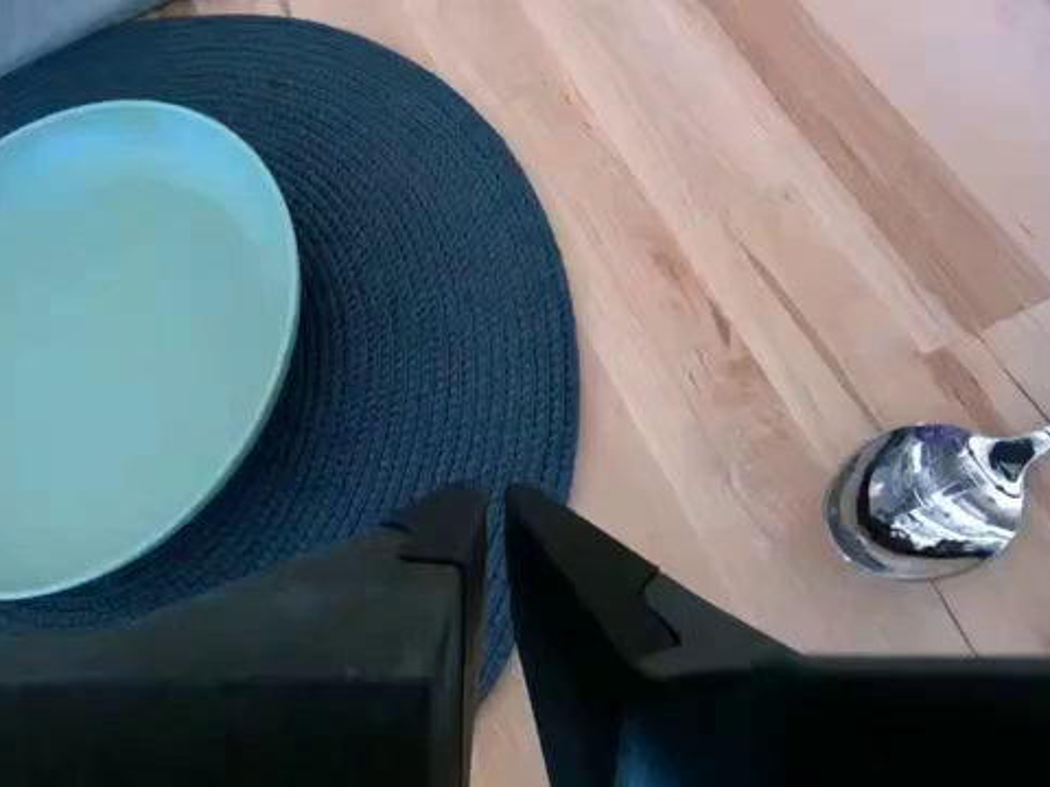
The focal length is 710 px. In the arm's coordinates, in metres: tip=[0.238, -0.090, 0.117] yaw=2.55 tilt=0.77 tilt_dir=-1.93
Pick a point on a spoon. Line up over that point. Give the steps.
Spoon: pixel (937, 486)
Where the gripper would land: (552, 596)
Gap right in the picture ~ 0.106 m
Gap up in the picture ~ 0.023 m
Picture right, in the arm's axes = (cos(yaw), sin(yaw)) = (cos(2.55), sin(2.55)) = (-0.830, 0.558)
Picture up, in the arm's axes = (-sin(yaw), cos(yaw)) = (-0.558, -0.830)
Move = gap right * picture right + gap up * picture up = 0.106 * (-0.830, 0.558) + 0.023 * (-0.558, -0.830) = (-0.101, 0.040) m
Goal = tip + move = (0.238, -0.090) + (-0.101, 0.040) = (0.137, -0.050) m
Distance to move = sqrt((-0.101)**2 + 0.040**2) = 0.109 m
Lined up to begin with (within 0.02 m)? 0.109 >= 0.02, so no
